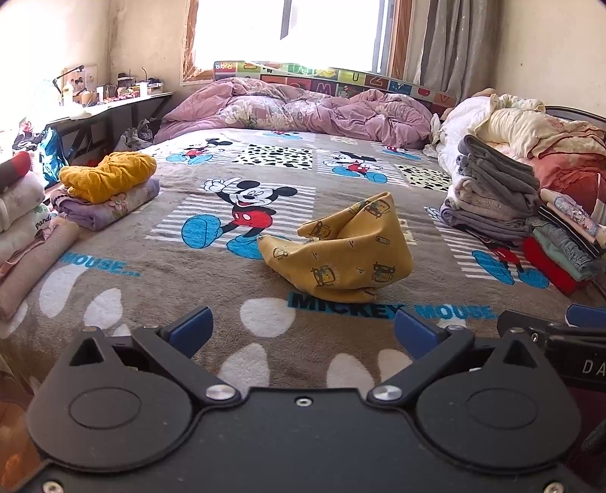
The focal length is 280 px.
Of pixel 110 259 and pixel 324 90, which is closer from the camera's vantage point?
pixel 110 259

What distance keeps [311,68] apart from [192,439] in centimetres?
198.1

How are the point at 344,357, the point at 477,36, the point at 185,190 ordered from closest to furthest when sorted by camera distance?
the point at 344,357 < the point at 185,190 < the point at 477,36

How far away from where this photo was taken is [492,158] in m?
0.576

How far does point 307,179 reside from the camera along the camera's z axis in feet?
2.628

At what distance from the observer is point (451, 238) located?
1.967 feet

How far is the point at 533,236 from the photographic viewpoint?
54.4 cm

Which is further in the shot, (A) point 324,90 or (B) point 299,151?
(A) point 324,90

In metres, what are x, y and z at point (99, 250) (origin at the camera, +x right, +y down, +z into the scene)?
(-0.371, 0.011, 0.412)

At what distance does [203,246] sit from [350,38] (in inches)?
75.07

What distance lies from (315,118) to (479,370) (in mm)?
1604

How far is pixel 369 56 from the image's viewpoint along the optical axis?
1.663 m

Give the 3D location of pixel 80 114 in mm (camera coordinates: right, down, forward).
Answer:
(-1057, -612, 904)

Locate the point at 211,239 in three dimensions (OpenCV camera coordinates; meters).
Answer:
(-0.166, -0.010, 0.486)

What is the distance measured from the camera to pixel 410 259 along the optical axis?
0.372 metres

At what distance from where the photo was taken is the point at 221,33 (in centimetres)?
153.6

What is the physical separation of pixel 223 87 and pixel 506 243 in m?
1.701

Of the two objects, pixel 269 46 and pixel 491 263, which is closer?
pixel 491 263

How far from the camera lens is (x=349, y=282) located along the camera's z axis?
0.377m

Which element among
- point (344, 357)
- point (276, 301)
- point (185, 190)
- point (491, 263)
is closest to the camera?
point (344, 357)

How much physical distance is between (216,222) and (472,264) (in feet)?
1.740

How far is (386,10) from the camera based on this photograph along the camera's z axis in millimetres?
1445

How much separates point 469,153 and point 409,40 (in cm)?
150.5
